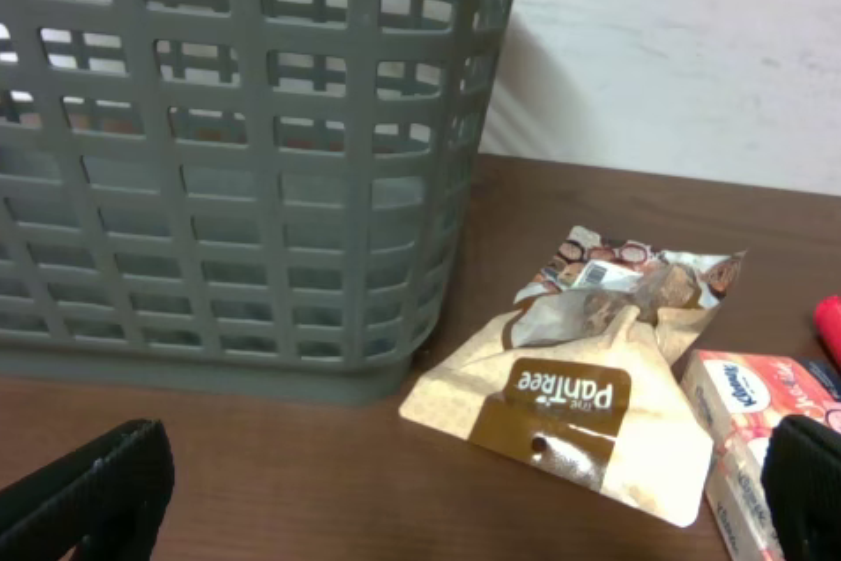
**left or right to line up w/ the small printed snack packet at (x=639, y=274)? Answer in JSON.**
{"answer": "right"}

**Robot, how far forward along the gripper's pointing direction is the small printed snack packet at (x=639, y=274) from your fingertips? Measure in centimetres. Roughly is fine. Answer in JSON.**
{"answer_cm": 30}

